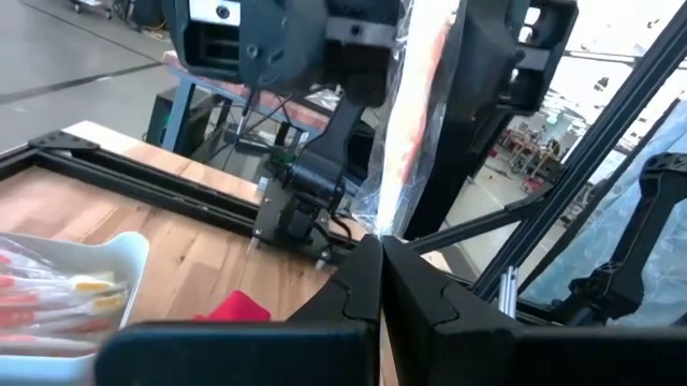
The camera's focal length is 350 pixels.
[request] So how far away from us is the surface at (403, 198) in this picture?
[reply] Roughly 107 millimeters.
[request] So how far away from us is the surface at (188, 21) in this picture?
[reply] Roughly 161 millimeters.
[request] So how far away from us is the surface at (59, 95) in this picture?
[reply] Roughly 2557 millimeters.
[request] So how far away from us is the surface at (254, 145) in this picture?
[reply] Roughly 2758 millimeters.
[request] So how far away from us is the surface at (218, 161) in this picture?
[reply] Roughly 2420 millimeters.
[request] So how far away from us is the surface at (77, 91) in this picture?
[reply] Roughly 2729 millimeters.
